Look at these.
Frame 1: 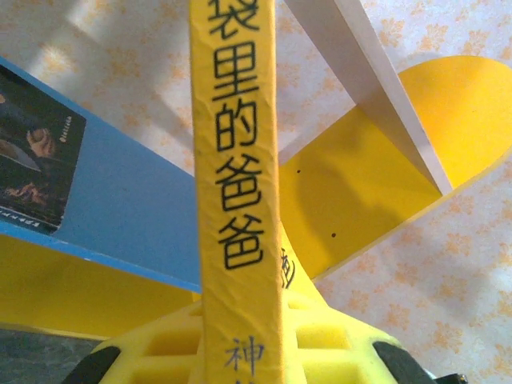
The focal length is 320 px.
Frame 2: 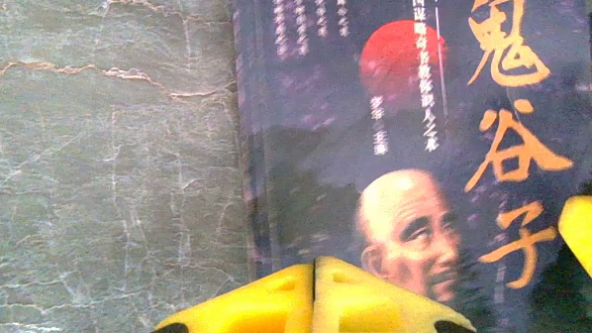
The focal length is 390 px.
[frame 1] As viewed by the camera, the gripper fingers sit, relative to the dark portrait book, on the right.
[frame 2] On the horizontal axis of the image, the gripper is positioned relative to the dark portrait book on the left.
